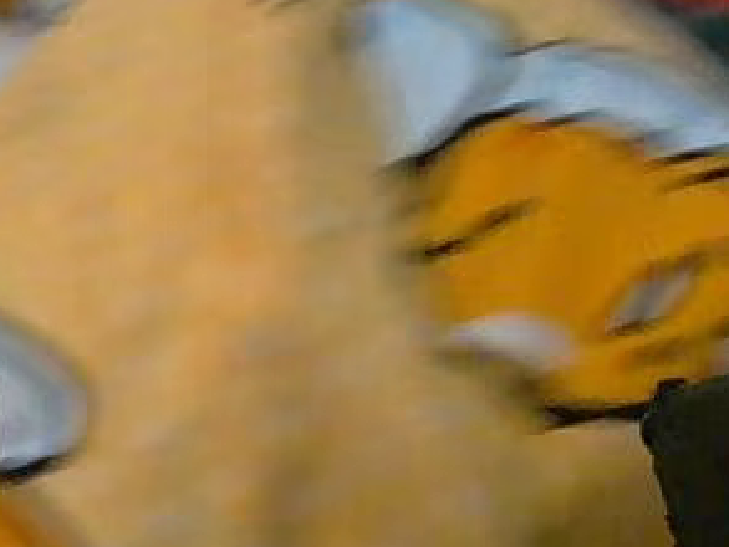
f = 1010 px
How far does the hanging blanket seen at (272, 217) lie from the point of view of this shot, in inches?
14.4 in.
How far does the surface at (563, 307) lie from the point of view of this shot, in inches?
14.2 in.
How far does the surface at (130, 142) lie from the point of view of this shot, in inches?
17.2 in.
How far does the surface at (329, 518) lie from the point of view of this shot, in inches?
12.7 in.
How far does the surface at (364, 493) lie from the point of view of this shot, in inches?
12.7 in.
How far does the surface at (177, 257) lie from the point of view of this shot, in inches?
14.8 in.
